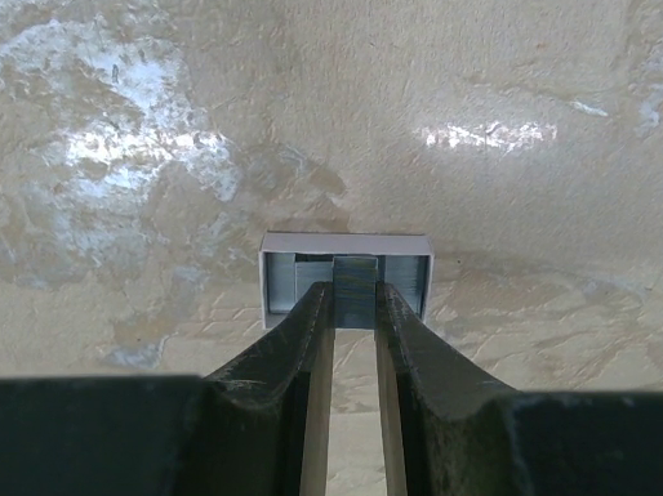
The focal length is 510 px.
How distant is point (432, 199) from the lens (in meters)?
0.161

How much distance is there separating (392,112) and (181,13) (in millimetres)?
64

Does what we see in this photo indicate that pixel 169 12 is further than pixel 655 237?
No

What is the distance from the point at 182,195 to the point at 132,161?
0.017 m

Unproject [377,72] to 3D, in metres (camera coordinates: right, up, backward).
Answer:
(0.013, 0.050, -0.142)

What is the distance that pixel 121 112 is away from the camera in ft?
0.487

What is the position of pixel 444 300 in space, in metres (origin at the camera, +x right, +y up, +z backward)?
(0.040, -0.019, -0.179)

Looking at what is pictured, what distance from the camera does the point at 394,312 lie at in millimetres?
115

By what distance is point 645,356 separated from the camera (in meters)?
0.192

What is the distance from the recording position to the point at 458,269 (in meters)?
0.173

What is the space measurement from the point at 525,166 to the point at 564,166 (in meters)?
0.013

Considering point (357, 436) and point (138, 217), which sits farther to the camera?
point (357, 436)

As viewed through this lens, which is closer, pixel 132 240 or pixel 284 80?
pixel 284 80

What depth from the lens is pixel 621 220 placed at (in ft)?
0.537

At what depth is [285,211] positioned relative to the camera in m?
0.163

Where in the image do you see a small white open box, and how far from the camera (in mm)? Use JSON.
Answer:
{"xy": [346, 244], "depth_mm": 160}

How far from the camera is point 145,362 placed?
0.633 ft

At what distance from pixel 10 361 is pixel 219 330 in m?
0.079
